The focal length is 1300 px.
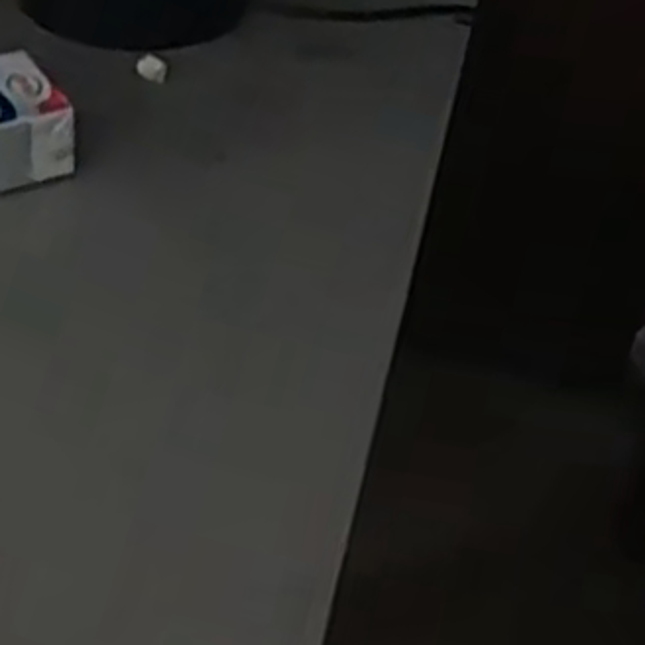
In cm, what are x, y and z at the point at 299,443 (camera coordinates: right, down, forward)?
(-1.1, 6.0, 64.4)

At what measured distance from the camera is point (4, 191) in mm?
658

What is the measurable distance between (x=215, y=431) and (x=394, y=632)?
0.48 meters

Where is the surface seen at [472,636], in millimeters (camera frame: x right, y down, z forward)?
(120, 251, 1055)

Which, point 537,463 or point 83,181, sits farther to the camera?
point 537,463

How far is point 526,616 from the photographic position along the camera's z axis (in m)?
1.05

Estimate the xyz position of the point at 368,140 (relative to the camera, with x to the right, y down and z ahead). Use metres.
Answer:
(0.027, -0.108, 0.771)

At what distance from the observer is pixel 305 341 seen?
2.069 feet

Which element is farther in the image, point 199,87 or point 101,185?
point 199,87

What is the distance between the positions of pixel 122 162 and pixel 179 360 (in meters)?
0.13

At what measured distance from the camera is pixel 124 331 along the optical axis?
62.5 cm

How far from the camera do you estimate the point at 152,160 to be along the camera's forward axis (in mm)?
707

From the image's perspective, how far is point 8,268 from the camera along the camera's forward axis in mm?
613

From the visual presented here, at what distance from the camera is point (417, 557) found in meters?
1.07

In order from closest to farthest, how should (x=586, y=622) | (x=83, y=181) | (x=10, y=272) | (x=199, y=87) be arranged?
(x=10, y=272), (x=83, y=181), (x=199, y=87), (x=586, y=622)

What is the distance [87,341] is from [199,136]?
16.5 cm

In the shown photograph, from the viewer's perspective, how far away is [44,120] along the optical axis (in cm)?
65.5

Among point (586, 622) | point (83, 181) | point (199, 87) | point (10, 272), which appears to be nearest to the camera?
point (10, 272)

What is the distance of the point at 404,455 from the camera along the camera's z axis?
105.3 cm

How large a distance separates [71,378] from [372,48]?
0.34 meters

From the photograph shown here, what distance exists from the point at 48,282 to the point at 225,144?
16.1 cm

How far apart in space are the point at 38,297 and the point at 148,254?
6.4 centimetres
